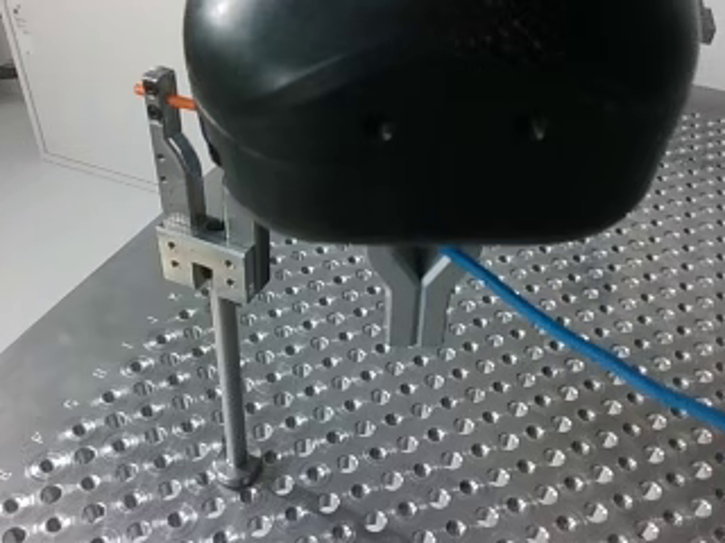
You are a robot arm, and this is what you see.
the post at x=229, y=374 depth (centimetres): 24.4
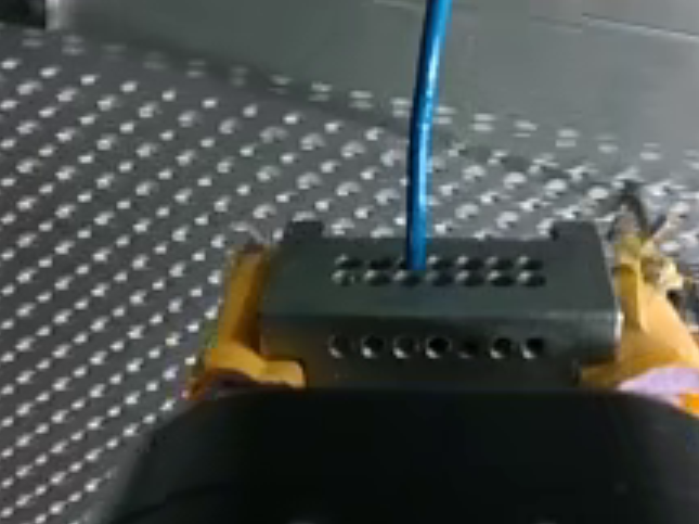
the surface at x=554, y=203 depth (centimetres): 46.4
